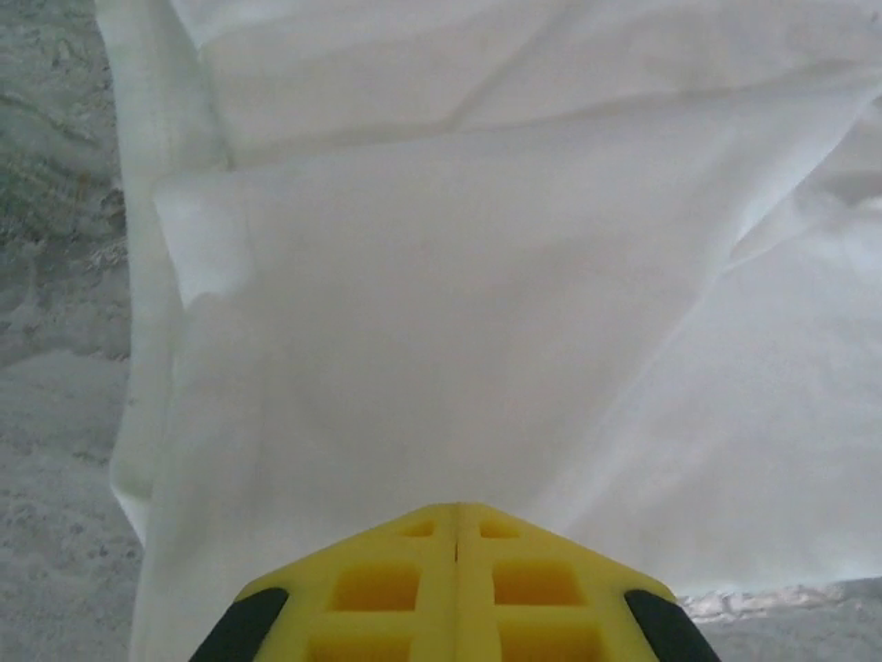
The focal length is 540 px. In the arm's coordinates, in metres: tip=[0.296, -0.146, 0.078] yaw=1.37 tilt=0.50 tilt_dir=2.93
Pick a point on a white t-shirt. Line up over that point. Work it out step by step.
White t-shirt: at (455, 317)
Spot straight below the gripper: (454, 470)
Offset right in the picture ≈ 0.001 m
Offset up in the picture ≈ 0.042 m
Picture right, in the arm's axes = (cos(yaw), sin(yaw)) = (cos(1.37), sin(1.37)) = (0.199, 0.980)
Picture up, in the arm's axes = (-sin(yaw), cos(yaw)) = (-0.980, 0.199)
Move = offset right × picture right + offset up × picture up = 0.001 × (0.199, 0.980) + 0.042 × (-0.980, 0.199) = (-0.041, 0.009) m
Goal = tip + move = (0.296, -0.146) + (-0.041, 0.009) = (0.255, -0.137) m
Distance to move = √((-0.041)² + 0.009²) = 0.042 m
Already lined up (within 0.02 m)? 0.042 ≥ 0.02, so no
